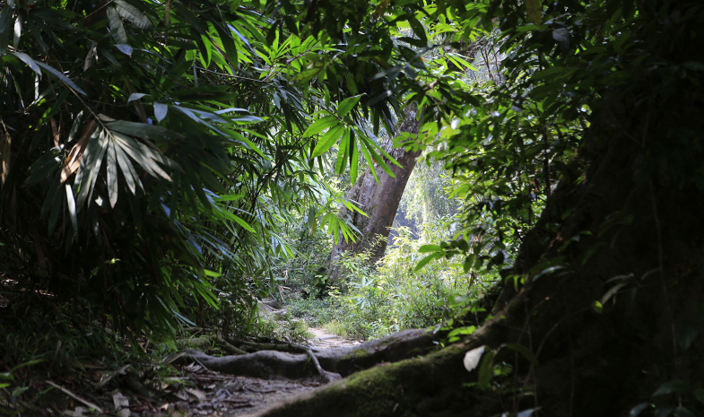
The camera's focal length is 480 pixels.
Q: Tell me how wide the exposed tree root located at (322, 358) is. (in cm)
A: ~18.0 cm
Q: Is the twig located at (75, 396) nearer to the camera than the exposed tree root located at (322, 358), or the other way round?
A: the twig
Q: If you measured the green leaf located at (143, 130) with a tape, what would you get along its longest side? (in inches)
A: ~12.7 in
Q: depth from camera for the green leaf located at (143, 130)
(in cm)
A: ~195.4 cm
